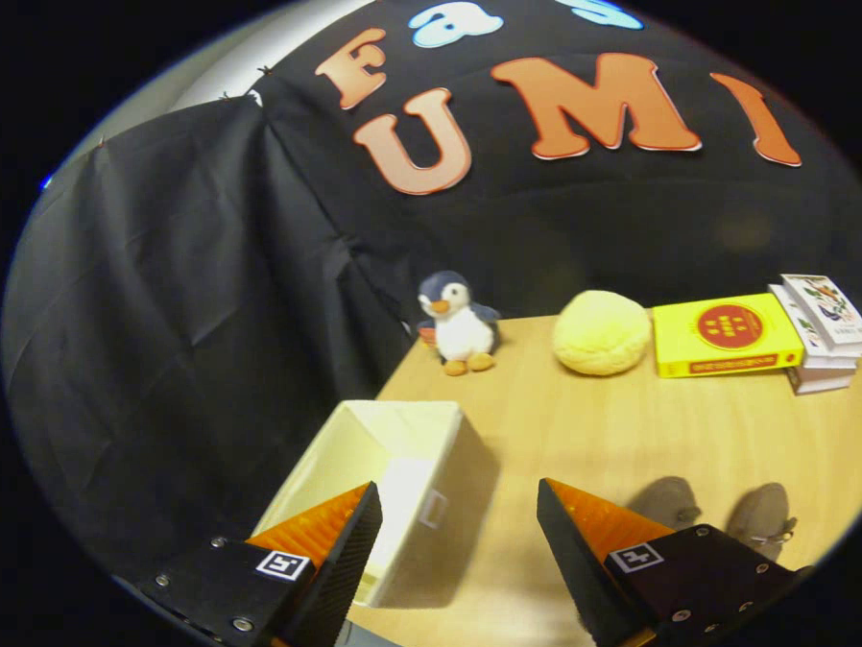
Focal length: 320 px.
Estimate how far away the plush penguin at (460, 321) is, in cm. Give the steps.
True size ≈ 14.3 cm
Edges: (432, 329), (496, 311)
Size in the image = √((496 − 432)² + (329 − 311)²) = 66 px
Depth = focal length × true size ÷ size in the image = 320 × 14.3 ÷ 66 = 69.3 cm
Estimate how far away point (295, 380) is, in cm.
87.5
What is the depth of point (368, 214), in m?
0.864
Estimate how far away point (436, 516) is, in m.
0.283
